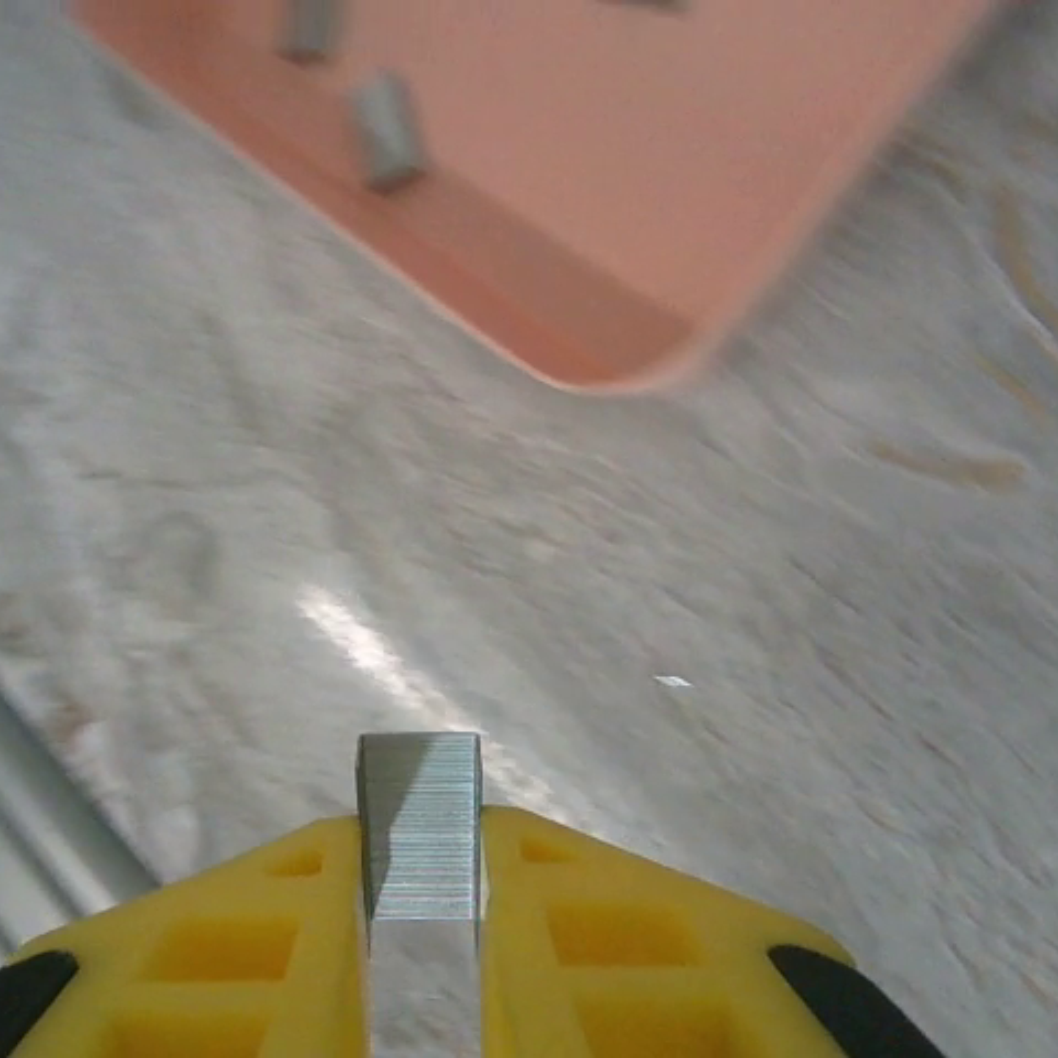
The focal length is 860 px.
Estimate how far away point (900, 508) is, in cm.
15.8
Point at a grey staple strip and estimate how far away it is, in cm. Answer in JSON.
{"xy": [422, 827], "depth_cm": 8.7}
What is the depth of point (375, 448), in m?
0.209
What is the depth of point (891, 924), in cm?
15.7
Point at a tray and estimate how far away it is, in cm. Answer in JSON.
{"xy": [631, 155], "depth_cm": 18.1}
